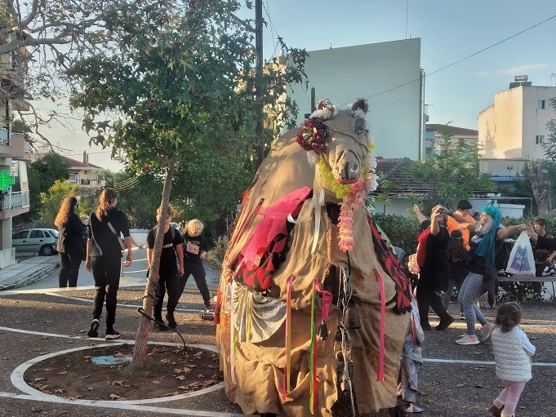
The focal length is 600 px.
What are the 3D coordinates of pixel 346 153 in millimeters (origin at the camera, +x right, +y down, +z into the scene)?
(535, -428, 4659)

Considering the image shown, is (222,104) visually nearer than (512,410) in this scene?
No

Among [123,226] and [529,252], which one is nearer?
[123,226]

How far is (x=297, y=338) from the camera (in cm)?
488

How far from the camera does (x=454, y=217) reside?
990 centimetres

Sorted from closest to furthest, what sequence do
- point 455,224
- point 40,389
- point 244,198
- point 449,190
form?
point 40,389 → point 244,198 → point 455,224 → point 449,190

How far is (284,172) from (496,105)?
48347mm

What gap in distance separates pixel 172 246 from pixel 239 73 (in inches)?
126

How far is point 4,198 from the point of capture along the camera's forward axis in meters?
28.9

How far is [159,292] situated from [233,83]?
3754mm

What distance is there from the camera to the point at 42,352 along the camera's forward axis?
7.73 metres

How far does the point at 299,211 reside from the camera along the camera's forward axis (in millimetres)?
5166

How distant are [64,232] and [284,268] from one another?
7.21 metres

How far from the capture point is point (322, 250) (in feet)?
15.9

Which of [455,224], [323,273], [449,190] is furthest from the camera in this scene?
[449,190]

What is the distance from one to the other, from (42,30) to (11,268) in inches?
605

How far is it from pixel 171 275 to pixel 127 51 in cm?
367

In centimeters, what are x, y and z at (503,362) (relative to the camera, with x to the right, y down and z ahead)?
(206, 141, 552)

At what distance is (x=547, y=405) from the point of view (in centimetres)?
618

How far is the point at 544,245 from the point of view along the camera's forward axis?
12.3 metres

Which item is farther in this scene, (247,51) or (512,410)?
(247,51)

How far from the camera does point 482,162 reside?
42.6 metres

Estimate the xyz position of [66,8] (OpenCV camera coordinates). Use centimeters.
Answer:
(-342, -323, 953)
